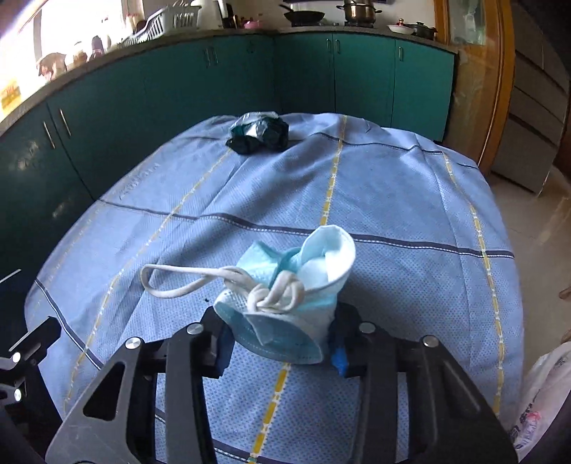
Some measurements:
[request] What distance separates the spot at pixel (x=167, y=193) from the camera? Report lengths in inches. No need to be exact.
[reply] 9in
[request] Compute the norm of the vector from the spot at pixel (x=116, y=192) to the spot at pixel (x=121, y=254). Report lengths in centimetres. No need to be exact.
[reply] 15cm
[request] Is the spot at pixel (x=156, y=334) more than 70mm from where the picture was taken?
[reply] Yes
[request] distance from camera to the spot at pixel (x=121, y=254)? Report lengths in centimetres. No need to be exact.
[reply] 18cm
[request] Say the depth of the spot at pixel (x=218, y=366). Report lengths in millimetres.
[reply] 64mm
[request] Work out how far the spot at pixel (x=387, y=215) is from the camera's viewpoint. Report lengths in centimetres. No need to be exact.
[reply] 18cm
